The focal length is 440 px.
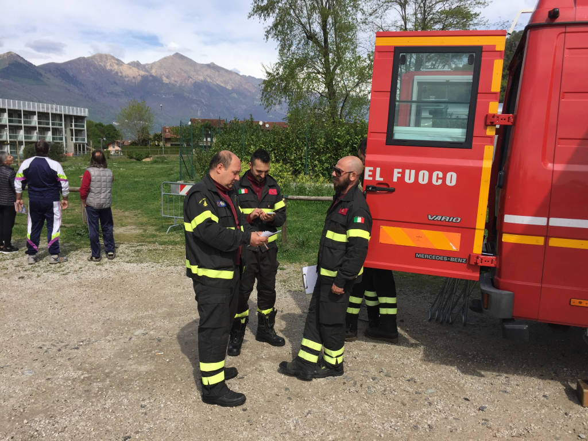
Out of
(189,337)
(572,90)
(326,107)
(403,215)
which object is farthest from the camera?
(326,107)

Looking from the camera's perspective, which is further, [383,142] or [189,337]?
[189,337]

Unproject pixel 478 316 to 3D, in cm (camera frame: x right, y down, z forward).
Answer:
(227, 118, 536)

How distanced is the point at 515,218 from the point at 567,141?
68 cm

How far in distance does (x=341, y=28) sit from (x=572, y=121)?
24.3m

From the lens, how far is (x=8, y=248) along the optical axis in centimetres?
791

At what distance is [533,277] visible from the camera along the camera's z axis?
346 cm

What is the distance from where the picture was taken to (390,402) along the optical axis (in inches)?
137

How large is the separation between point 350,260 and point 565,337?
2.82 metres

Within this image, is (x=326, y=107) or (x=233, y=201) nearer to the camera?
(x=233, y=201)

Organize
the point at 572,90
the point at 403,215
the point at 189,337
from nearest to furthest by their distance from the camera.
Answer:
the point at 572,90 → the point at 403,215 → the point at 189,337

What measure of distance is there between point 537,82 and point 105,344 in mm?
4592

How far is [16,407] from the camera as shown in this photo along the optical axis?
11.0 ft

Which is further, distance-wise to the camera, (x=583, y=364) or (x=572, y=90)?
(x=583, y=364)

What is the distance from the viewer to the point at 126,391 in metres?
3.58

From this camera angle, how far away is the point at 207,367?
336 cm

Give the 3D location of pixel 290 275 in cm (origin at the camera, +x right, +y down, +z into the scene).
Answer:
(-6, 87, 690)

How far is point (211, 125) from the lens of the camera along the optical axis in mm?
19406

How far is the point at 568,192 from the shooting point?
130 inches

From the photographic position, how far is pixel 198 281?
339 centimetres

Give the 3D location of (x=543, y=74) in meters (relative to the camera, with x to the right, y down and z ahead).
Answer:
(1.91, -1.11, 3.33)

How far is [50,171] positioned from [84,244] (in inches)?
78.8

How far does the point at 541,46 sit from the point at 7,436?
4803mm
